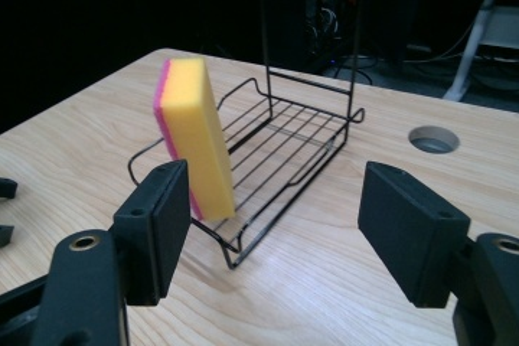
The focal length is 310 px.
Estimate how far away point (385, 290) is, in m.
0.228
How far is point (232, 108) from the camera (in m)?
0.444
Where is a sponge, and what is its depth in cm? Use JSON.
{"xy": [198, 137], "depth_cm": 19.5}
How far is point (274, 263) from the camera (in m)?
0.257
